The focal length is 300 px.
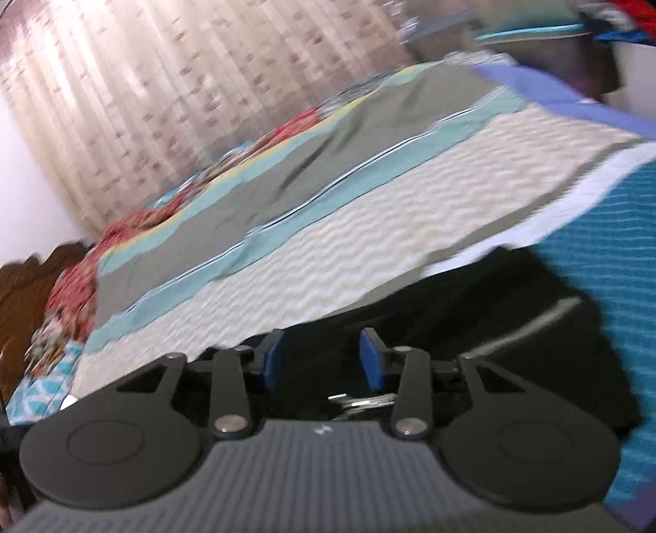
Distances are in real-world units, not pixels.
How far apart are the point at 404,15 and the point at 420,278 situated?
1.33 metres

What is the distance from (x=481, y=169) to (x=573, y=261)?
226 mm

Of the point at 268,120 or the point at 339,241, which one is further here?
the point at 268,120

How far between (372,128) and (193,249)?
0.51 meters

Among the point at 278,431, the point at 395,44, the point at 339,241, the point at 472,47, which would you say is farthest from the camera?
the point at 395,44

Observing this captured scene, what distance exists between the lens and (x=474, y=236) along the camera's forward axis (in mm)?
265

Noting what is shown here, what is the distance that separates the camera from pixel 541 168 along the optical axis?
0.28 m

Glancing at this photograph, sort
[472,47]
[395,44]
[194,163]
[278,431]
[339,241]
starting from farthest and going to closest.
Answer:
[194,163]
[395,44]
[472,47]
[339,241]
[278,431]

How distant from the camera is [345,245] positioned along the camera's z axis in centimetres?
41.2

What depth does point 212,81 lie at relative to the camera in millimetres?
1133

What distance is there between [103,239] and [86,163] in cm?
46.6

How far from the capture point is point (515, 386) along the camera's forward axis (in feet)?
0.21

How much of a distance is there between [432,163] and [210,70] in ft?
3.80

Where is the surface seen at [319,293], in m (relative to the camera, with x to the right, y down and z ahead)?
(-0.002, 0.035, 0.349)

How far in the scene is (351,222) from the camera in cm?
46.3

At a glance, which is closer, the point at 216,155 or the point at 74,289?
the point at 74,289

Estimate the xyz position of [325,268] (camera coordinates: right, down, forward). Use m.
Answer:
(0.005, 0.007, 0.388)

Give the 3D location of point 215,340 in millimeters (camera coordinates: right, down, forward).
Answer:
(-154, 113, 416)

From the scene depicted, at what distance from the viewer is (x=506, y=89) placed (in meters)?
0.46

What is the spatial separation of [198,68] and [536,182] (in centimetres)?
138.2

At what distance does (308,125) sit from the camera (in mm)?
852

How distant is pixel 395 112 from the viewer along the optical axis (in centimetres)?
59.4

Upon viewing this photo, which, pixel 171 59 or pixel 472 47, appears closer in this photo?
pixel 472 47
